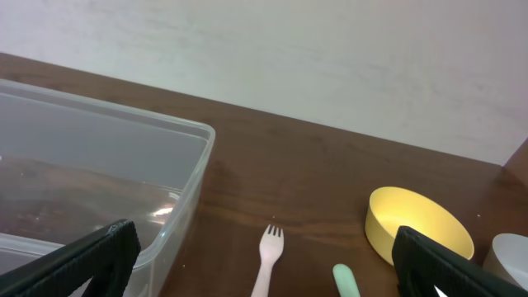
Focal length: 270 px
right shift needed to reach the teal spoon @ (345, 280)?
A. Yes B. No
A.
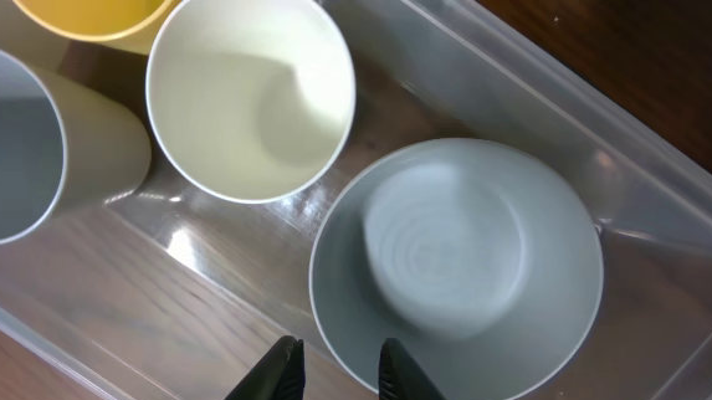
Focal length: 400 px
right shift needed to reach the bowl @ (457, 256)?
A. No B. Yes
B.
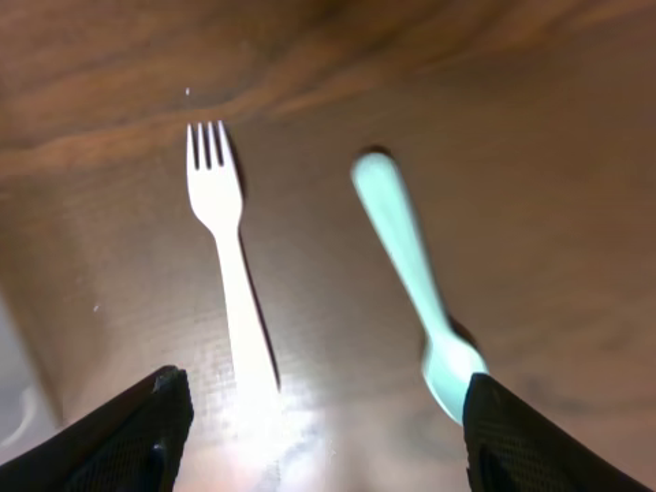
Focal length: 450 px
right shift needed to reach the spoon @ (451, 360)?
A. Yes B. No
A.
